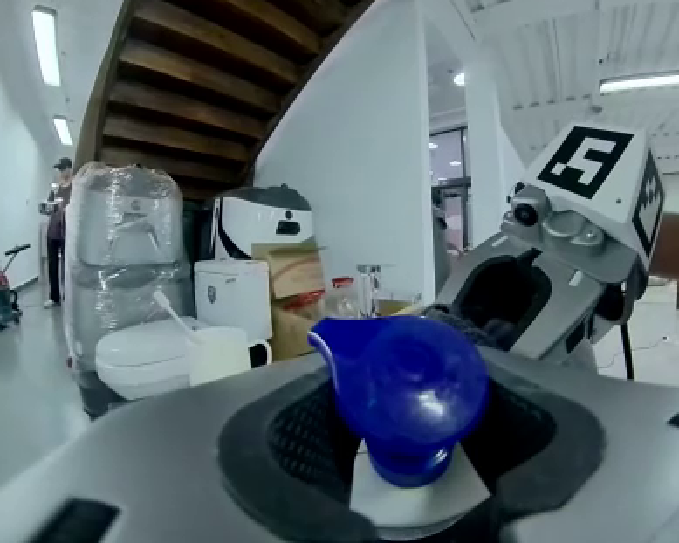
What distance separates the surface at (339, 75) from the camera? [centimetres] 153.5
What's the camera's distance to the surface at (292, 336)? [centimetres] 112.0
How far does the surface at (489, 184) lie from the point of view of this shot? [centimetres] 166.0
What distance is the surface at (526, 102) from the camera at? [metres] 2.326
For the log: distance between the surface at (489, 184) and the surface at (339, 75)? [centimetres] 137.1
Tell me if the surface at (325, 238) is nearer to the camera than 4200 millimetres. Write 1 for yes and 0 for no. 1
